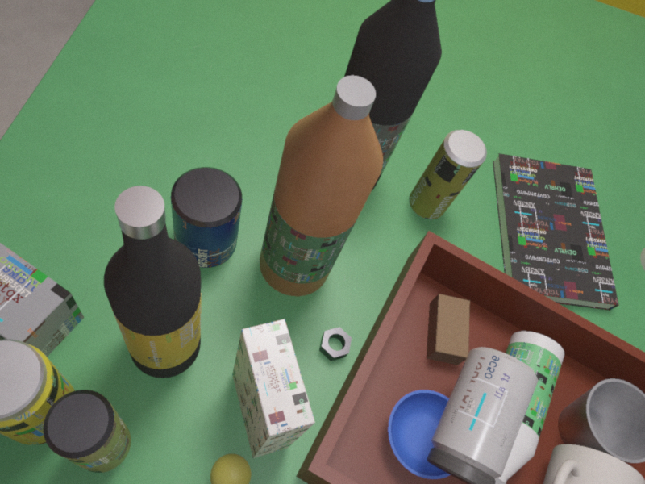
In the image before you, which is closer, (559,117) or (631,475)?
(631,475)

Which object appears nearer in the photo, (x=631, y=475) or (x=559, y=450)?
(x=631, y=475)

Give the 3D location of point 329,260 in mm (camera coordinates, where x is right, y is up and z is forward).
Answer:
(7, -20, 602)

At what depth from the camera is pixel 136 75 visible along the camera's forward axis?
0.775m

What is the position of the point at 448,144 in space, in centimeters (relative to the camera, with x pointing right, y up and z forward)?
(14.6, 11.3, 65.0)

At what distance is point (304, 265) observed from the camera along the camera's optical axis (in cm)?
59.5

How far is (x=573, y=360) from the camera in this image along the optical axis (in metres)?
0.702

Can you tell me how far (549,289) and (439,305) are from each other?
164 mm

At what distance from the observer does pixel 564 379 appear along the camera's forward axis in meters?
0.688

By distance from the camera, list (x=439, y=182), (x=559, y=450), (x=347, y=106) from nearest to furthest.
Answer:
(x=347, y=106), (x=559, y=450), (x=439, y=182)

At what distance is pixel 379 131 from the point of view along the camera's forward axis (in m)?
0.626

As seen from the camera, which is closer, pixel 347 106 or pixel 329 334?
pixel 347 106

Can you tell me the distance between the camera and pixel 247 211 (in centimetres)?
71.2

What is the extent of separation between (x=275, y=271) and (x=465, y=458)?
0.901 ft

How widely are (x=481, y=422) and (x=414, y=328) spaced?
0.167m

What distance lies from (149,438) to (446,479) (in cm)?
31.7

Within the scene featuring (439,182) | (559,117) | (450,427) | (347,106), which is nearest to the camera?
(347,106)

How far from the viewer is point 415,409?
0.628m

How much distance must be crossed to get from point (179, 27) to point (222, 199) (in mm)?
380

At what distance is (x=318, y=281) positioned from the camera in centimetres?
64.7

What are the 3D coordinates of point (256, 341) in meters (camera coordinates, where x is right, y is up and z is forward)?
(-0.056, -0.084, 0.474)

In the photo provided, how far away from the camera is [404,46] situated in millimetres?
532

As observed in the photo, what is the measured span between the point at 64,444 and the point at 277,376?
17.2 centimetres
